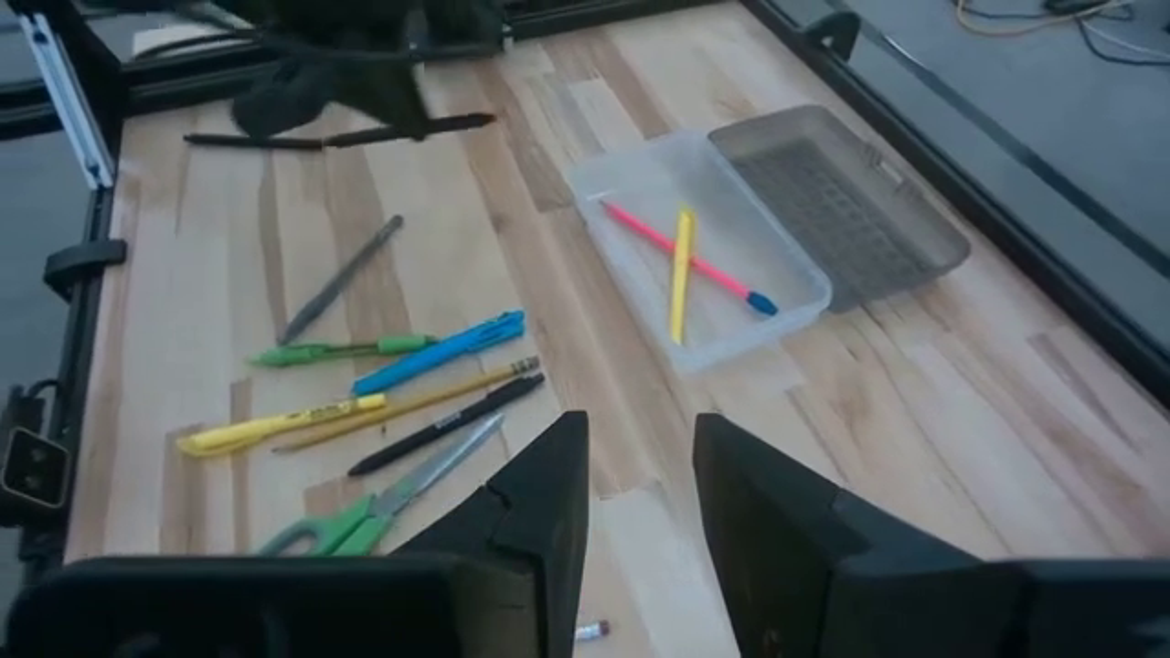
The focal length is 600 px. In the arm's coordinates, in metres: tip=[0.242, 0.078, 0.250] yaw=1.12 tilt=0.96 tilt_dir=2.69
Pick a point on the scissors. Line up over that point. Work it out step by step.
Scissors: at (348, 532)
Where the gripper would land: (599, 636)
Error right in the picture ≈ -0.154 m
Error up in the picture ≈ 0.057 m
Picture right, in the arm's axes = (cos(yaw), sin(yaw)) = (cos(1.12), sin(1.12)) = (0.436, 0.900)
Picture up, in the arm's axes = (-sin(yaw), cos(yaw)) = (-0.900, 0.436)
Move = error right × picture right + error up × picture up = -0.154 × (0.436, 0.900) + 0.057 × (-0.900, 0.436) = (-0.118, -0.114) m
Goal = tip + move = (0.242, 0.078) + (-0.118, -0.114) = (0.124, -0.036) m
Distance to move = √((-0.118)² + (-0.114)²) = 0.164 m
Lined up already (within 0.02 m)? 0.164 ≥ 0.02, so no
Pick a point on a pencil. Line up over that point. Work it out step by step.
Pencil: at (684, 234)
Where the gripper would land: (599, 636)
Error right in the picture ≈ 0.074 m
Error up in the picture ≈ 0.302 m
Picture right, in the arm's axes = (cos(yaw), sin(yaw)) = (cos(1.12), sin(1.12)) = (0.436, 0.900)
Picture up, in the arm's axes = (-sin(yaw), cos(yaw)) = (-0.900, 0.436)
Move = error right × picture right + error up × picture up = 0.074 × (0.436, 0.900) + 0.302 × (-0.900, 0.436) = (-0.240, 0.198) m
Goal = tip + move = (0.242, 0.078) + (-0.240, 0.198) = (0.002, 0.276) m
Distance to move = √((-0.240)² + 0.198²) = 0.311 m
Lined up already (within 0.02 m)? 0.311 ≥ 0.02, so no
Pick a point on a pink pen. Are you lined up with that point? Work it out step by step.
Pink pen: at (627, 220)
Where the gripper would land: (599, 636)
Error right in the picture ≈ 0.028 m
Error up in the picture ≈ 0.326 m
Picture right, in the arm's axes = (cos(yaw), sin(yaw)) = (cos(1.12), sin(1.12)) = (0.436, 0.900)
Picture up, in the arm's axes = (-sin(yaw), cos(yaw)) = (-0.900, 0.436)
Move = error right × picture right + error up × picture up = 0.028 × (0.436, 0.900) + 0.326 × (-0.900, 0.436) = (-0.281, 0.167) m
Goal = tip + move = (0.242, 0.078) + (-0.281, 0.167) = (-0.039, 0.245) m
Distance to move = √((-0.281)² + 0.167²) = 0.327 m
Lined up (within 0.02 m)? 0.327 ≥ 0.02, so no
